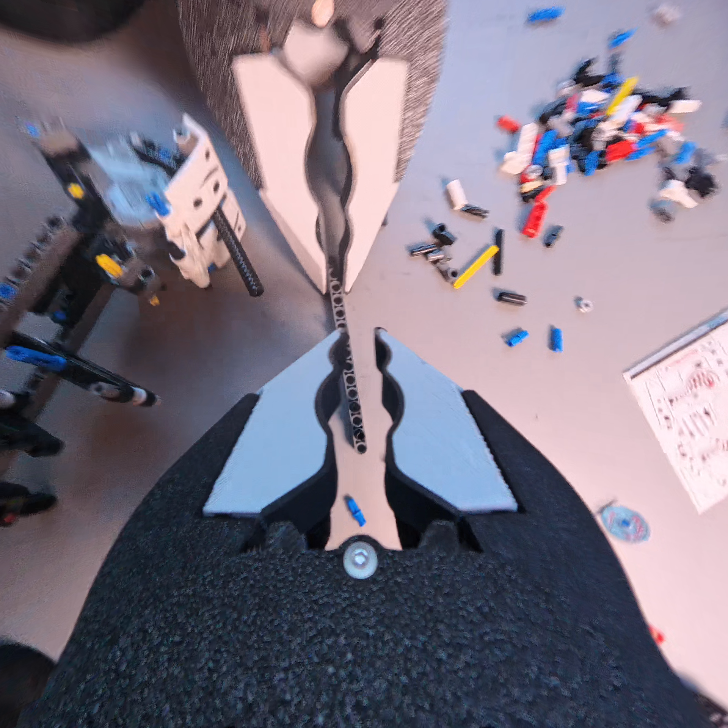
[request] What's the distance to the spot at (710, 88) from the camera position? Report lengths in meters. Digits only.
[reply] 0.238
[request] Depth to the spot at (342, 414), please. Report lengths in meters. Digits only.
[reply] 0.185
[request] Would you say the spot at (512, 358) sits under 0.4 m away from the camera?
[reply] yes
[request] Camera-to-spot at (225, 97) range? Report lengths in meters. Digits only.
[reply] 0.113
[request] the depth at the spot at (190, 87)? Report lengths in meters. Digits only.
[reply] 0.188
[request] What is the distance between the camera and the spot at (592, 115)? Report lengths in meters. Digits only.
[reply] 0.218
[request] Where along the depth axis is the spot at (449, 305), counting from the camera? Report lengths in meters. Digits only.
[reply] 0.199
